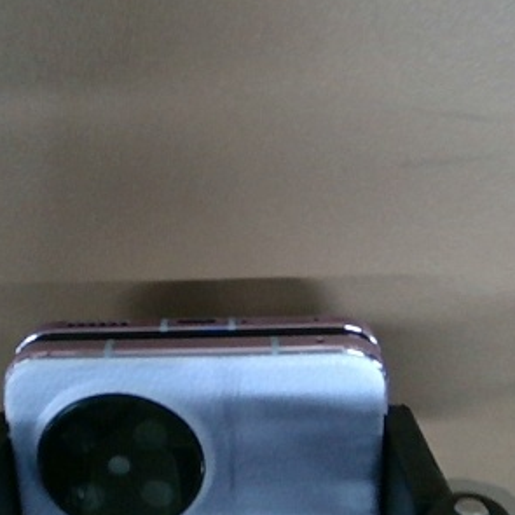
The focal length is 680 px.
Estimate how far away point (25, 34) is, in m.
0.135
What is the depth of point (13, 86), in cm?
13.9
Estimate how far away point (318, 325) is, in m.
0.132
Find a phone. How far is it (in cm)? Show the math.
Location: (199, 451)
Edges: (16, 457), (381, 457)
Apparent size = 381 - 16 = 365 px
Actual size ~ 7.0 cm
Depth = focal length * actual size / apparent size = 680 * 7.0 / 365 = 13.0 cm
